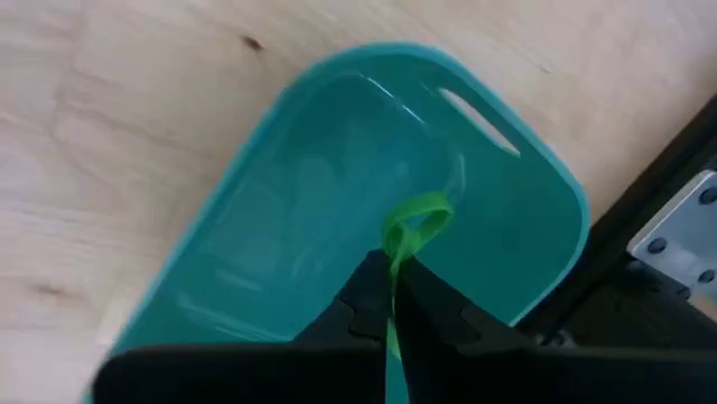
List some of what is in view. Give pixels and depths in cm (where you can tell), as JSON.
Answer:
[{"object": "green rubber band", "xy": [417, 222]}, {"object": "teal basket", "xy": [337, 191], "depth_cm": 14.9}]

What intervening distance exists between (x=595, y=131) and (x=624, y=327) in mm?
90

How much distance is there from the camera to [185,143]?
131 mm

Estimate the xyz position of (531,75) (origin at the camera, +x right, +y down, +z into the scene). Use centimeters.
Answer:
(7.0, -5.1, 14.5)

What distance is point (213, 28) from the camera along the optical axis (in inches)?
4.55

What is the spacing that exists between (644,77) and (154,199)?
210 millimetres

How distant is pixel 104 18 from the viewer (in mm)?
109

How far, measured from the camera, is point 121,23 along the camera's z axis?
0.110m

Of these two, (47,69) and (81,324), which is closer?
(47,69)

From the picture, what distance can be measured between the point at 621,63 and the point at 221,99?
16.1cm

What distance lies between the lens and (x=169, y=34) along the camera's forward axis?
0.114 metres

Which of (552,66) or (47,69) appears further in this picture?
(552,66)

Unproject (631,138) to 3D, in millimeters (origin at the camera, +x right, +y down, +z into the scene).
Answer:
(129, -31, 171)

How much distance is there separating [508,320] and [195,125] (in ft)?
0.423

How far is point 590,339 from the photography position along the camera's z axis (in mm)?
179

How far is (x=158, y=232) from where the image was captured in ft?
0.479

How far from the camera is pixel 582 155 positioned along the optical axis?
6.68 inches

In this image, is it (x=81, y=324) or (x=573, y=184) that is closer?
(x=573, y=184)
